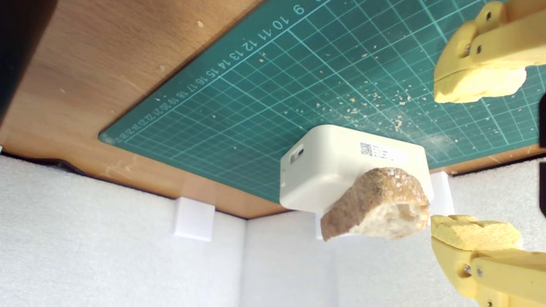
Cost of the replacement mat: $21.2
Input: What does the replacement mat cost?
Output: The replacement mat costs $21.2.
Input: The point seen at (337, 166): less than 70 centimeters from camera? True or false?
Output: True.
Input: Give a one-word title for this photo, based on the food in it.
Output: Bread
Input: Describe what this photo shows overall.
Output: A piece of crusty bread rests by a white device with rounded corners, next to a green cutting mat with a grid on a wooden surface. Crumbs are scattered on the mat, and yellow gripper fingers reach in from the right. Pale, textured panels fill the lower part of the view.
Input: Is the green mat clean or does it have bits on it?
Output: The green mat has crumbs scattered on it.
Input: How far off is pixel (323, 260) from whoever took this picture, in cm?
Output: About 51.1 centimeters.
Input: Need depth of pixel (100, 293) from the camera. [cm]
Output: About 44.0 centimeters.
